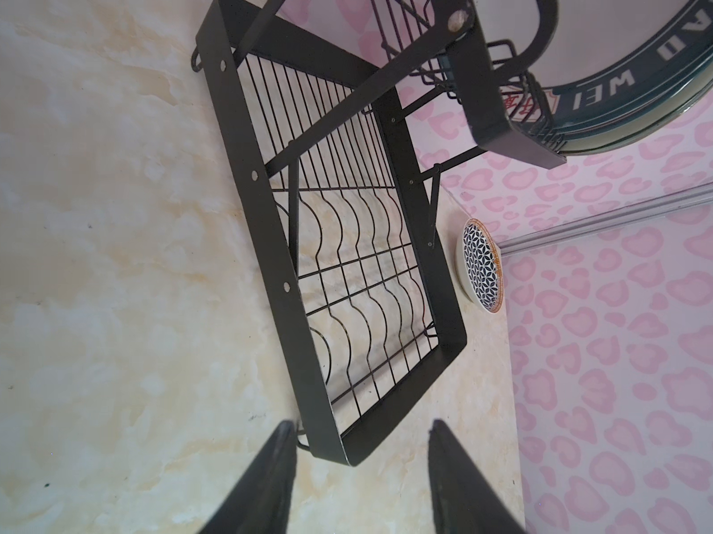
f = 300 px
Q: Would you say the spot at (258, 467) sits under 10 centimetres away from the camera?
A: Yes.
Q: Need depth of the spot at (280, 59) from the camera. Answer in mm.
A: Roughly 349 millimetres.
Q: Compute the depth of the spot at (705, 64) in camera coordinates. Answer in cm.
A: Roughly 17.6 centimetres.
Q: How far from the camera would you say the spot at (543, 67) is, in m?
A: Roughly 0.214 metres.
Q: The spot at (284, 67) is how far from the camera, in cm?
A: Roughly 36.7 centimetres.
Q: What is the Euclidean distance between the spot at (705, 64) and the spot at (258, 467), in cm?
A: Roughly 30.2 centimetres.
